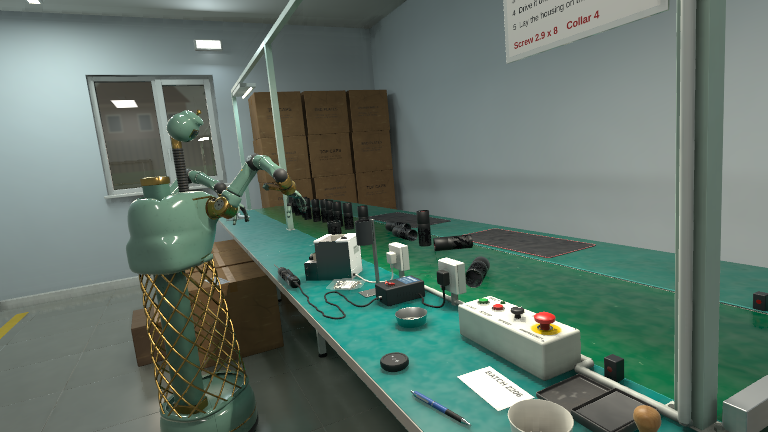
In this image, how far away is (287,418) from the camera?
6.558 ft

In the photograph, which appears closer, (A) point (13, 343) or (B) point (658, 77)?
(B) point (658, 77)

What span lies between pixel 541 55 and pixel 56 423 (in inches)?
150.48

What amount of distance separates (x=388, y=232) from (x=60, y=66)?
163.02 inches

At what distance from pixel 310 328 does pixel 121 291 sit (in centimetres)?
274.1

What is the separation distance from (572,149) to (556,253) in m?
1.759

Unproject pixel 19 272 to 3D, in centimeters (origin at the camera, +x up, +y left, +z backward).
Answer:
(-57.5, 371.2, -429.4)

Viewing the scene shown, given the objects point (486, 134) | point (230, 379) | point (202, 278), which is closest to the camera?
point (202, 278)

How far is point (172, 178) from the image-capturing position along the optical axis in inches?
192.45

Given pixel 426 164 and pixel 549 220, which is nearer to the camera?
pixel 549 220

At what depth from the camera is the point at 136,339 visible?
104.86 inches

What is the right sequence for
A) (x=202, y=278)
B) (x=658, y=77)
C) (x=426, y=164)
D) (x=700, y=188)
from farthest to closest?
(x=426, y=164), (x=658, y=77), (x=202, y=278), (x=700, y=188)

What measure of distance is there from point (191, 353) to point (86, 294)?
12.203 ft

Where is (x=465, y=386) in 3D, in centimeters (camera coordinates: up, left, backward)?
(-31.7, -15.2, -78.4)

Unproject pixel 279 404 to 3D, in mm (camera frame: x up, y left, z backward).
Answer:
(-949, 526, -2122)

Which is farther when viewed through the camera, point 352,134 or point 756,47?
point 352,134

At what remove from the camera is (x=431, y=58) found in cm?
452.6

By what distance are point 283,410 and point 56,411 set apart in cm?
127.3

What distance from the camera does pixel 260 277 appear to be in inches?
105.55

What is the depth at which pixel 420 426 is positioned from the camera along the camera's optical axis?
68.2 centimetres

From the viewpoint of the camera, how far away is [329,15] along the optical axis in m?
5.055

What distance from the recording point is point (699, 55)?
1.783 ft

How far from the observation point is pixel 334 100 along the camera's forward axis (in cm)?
501.1
